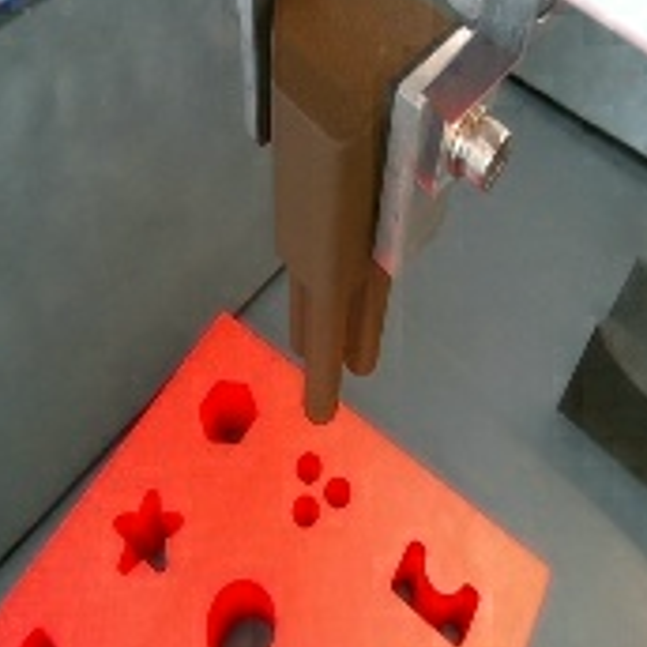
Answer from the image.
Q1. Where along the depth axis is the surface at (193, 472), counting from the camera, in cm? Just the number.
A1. 34.4

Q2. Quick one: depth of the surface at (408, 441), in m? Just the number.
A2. 0.412

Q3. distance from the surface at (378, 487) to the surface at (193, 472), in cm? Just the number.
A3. 10.7

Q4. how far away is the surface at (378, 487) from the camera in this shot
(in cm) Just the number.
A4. 34.2

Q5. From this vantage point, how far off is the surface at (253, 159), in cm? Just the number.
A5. 45.5

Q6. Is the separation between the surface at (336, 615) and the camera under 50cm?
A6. yes

